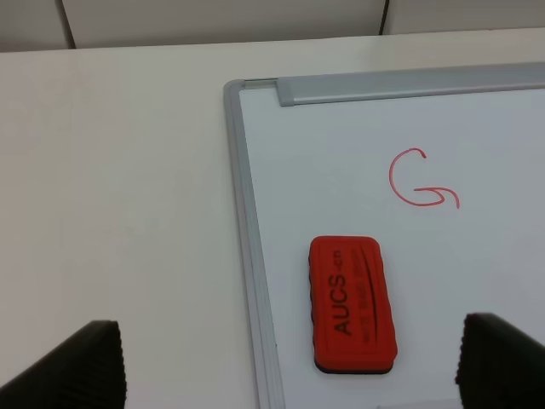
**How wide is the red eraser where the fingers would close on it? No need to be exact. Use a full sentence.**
The breadth of the red eraser is about 6 centimeters.

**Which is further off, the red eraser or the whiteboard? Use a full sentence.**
Checking the red eraser against the whiteboard, the farther from the camera turns out to be the whiteboard.

